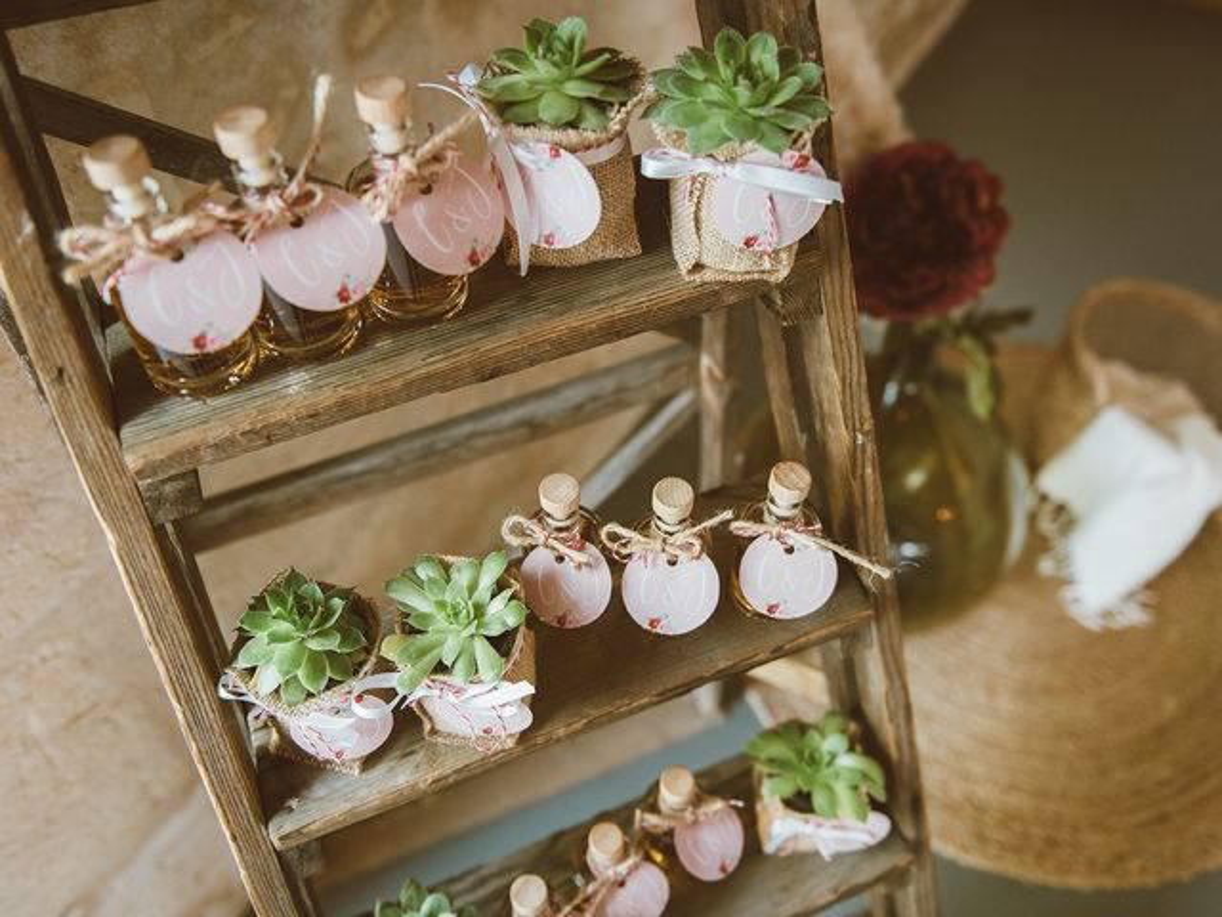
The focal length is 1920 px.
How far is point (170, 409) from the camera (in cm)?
86.5
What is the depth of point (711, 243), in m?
0.902
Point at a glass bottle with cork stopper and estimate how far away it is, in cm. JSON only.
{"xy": [178, 287], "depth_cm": 83.5}
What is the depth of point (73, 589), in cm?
114.5
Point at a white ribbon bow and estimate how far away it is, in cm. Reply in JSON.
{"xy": [741, 174], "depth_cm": 88.3}
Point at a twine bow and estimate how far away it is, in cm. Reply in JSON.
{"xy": [138, 239], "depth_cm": 81.6}
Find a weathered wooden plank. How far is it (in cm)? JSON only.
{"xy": [430, 354], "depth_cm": 88.3}
